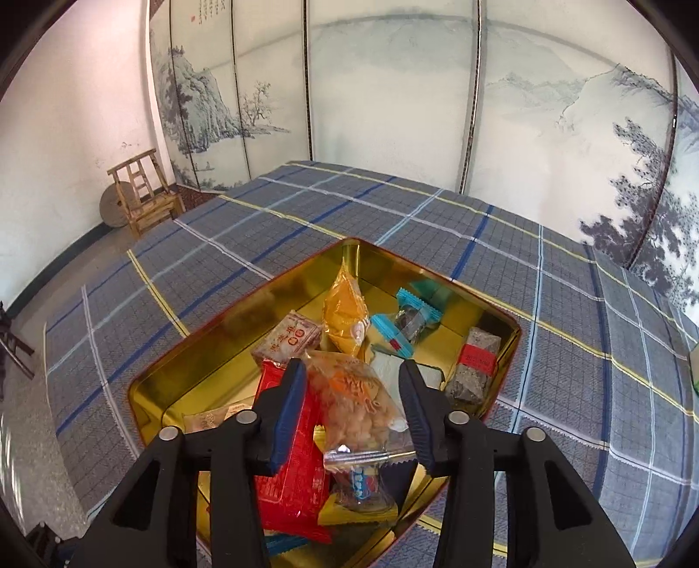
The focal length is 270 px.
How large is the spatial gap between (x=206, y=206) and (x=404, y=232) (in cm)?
37.4

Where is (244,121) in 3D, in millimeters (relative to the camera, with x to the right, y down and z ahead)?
(-468, -771, 937)

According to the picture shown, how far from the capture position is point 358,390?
148mm

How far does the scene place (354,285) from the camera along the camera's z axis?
21.0 cm

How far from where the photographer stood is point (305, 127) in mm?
748

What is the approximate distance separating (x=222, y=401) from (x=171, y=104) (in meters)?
1.78

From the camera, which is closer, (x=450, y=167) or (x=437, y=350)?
(x=437, y=350)

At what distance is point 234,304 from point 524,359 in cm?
25.0

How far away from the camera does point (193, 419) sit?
0.476 ft

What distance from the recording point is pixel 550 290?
0.890 feet

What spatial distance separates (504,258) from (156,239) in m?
0.55

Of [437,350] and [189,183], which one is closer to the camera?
[437,350]

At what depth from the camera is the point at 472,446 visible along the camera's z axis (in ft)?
0.21

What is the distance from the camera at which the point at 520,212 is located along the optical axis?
0.54 meters

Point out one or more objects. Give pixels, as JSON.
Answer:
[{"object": "clear snack bag", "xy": [358, 406]}]

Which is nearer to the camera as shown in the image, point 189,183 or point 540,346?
point 540,346

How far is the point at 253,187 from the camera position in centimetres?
50.3

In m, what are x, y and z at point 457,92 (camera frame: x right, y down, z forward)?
(0.245, -0.467, 0.450)
